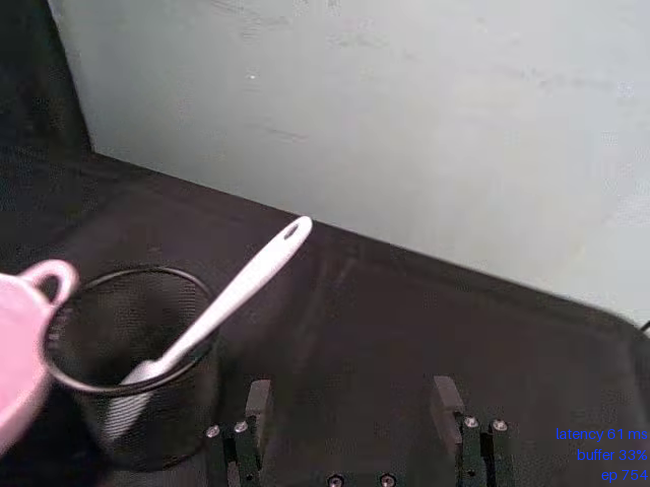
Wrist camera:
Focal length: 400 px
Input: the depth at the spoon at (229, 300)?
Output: Approximately 20.2 cm.
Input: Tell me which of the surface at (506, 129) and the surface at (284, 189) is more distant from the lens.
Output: The more distant is the surface at (284, 189).
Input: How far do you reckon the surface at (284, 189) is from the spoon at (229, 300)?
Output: They're about 66.6 cm apart.
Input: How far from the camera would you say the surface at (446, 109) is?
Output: That's 64.9 cm.
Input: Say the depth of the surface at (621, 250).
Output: Roughly 69.7 cm.
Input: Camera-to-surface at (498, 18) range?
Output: The camera is 55.6 cm from the surface at (498, 18).
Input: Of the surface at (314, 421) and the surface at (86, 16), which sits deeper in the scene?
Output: The more distant is the surface at (86, 16).
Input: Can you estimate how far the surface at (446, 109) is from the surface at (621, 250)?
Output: Looks like 40.0 cm.
